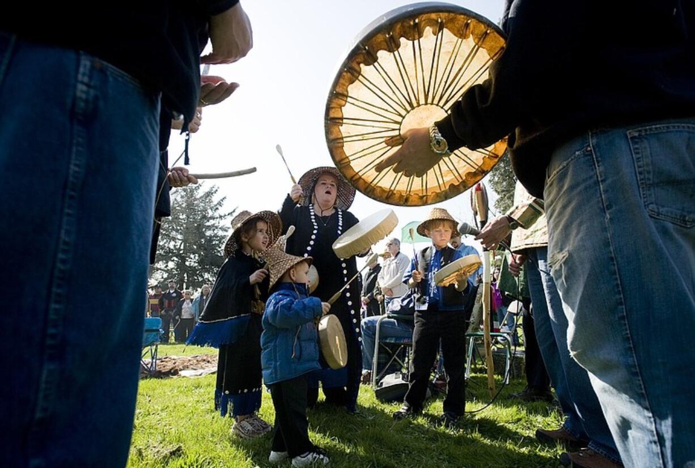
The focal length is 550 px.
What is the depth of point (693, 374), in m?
1.228
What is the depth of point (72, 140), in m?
1.056
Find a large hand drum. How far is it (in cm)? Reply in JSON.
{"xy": [365, 233], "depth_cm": 274.6}
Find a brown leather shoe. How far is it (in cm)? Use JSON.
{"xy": [587, 459], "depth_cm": 212.2}
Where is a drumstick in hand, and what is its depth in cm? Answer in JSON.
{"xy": [343, 289], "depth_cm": 297.4}
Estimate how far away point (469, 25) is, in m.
1.689
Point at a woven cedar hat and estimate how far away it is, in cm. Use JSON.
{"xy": [342, 186], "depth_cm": 382.4}
